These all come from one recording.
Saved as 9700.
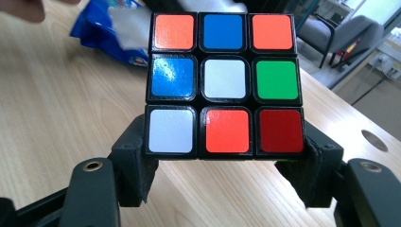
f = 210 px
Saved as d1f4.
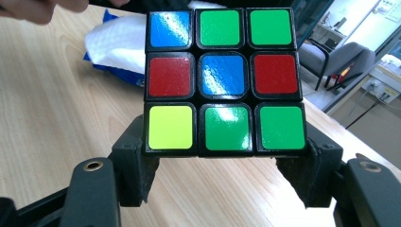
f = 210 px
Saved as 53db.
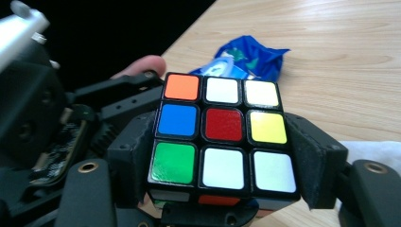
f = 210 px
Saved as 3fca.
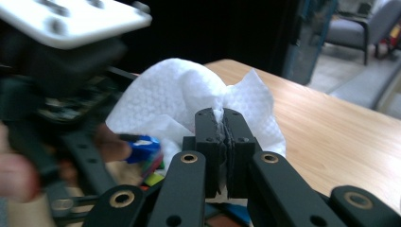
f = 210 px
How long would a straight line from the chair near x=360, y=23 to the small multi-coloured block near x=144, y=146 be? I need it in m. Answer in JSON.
{"answer_m": 3.182}

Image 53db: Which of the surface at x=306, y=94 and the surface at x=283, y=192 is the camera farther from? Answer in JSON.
{"answer": "surface at x=306, y=94"}

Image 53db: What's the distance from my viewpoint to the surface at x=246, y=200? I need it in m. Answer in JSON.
{"answer_m": 0.072}

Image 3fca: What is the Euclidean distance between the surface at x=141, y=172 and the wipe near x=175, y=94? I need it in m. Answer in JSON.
{"answer_m": 0.182}

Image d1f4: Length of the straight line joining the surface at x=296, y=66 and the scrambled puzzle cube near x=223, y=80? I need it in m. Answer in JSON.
{"answer_m": 0.028}

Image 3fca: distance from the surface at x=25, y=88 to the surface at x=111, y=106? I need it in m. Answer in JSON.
{"answer_m": 0.051}

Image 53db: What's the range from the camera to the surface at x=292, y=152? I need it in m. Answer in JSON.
{"answer_m": 0.080}

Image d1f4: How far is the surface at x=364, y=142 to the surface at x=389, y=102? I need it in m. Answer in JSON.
{"answer_m": 0.275}

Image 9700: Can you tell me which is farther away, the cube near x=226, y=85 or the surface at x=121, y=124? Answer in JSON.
{"answer": "surface at x=121, y=124"}

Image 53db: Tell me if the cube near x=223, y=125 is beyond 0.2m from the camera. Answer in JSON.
{"answer": false}

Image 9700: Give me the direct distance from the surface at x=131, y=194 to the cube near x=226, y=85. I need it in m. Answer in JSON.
{"answer_m": 0.050}

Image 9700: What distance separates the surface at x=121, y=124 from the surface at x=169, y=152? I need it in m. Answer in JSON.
{"answer_m": 0.134}

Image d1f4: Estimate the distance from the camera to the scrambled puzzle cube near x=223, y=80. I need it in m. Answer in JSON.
{"answer_m": 0.077}

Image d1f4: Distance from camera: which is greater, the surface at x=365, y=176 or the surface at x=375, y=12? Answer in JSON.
{"answer": "surface at x=375, y=12"}

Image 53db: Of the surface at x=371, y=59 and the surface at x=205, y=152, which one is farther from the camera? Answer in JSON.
{"answer": "surface at x=371, y=59"}

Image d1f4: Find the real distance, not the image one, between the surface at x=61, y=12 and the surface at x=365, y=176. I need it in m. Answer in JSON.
{"answer_m": 0.445}

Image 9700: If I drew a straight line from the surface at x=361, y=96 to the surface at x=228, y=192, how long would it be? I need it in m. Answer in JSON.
{"answer_m": 1.515}

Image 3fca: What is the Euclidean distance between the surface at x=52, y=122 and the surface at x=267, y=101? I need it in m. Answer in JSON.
{"answer_m": 0.115}

